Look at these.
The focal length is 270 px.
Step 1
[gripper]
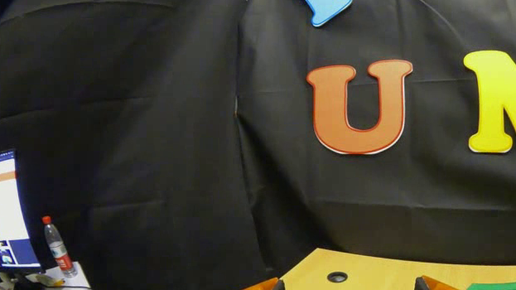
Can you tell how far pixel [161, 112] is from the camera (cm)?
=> 73.9 centimeters
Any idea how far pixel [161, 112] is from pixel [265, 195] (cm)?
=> 43.9 centimeters
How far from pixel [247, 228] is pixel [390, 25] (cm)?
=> 84.4 centimeters
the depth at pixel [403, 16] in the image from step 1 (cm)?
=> 62.0 centimeters
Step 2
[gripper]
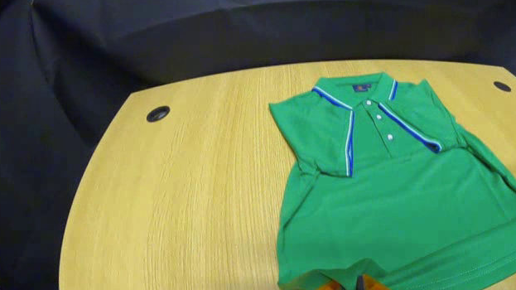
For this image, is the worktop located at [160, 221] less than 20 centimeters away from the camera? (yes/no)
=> no
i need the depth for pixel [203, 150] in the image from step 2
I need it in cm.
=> 41.1 centimeters
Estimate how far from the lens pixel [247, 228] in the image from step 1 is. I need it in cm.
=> 83.2 centimeters
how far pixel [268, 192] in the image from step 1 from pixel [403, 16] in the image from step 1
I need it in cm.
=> 74.9 centimeters
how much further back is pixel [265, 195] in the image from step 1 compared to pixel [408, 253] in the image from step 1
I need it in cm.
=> 27.0 centimeters
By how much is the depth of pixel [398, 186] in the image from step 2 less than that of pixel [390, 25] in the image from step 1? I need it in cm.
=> 36.2 centimeters
